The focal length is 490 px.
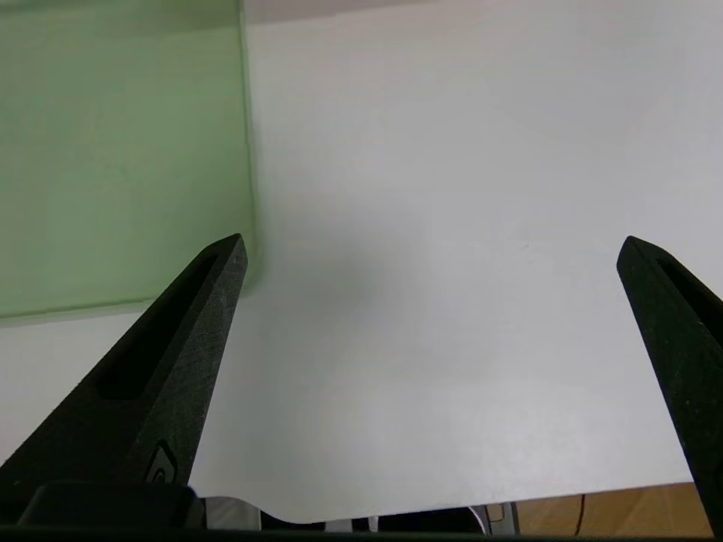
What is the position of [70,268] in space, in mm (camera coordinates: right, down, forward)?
(-227, -2, 393)

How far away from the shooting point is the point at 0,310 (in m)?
0.39

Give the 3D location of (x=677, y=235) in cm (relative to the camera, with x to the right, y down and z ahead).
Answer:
(24.0, -2.7, 35.7)

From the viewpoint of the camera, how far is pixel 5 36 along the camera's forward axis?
42.9cm

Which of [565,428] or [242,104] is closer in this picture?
[565,428]

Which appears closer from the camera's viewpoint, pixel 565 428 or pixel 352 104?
pixel 565 428

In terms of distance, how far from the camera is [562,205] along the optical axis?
1.208ft

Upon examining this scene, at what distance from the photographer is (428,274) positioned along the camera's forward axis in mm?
369

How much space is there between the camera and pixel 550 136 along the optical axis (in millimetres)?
377

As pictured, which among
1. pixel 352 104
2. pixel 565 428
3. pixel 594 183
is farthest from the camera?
pixel 352 104

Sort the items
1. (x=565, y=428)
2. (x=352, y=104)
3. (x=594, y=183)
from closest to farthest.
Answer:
(x=565, y=428)
(x=594, y=183)
(x=352, y=104)

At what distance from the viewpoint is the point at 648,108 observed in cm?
37.4

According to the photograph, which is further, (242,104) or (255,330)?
(242,104)

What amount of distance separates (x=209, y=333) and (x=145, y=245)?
0.33 metres

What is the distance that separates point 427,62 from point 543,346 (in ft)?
0.80

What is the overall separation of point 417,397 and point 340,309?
3.39 inches

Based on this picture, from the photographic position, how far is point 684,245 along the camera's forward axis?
355 millimetres

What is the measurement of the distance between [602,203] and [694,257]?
7.8cm

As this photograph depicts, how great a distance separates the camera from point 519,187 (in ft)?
1.22

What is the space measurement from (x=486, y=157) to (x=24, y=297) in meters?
0.38

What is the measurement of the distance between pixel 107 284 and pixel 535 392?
335 millimetres

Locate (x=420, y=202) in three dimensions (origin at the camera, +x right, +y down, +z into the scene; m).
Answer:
(0.046, -0.053, 0.378)

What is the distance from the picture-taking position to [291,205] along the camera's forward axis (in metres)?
0.39
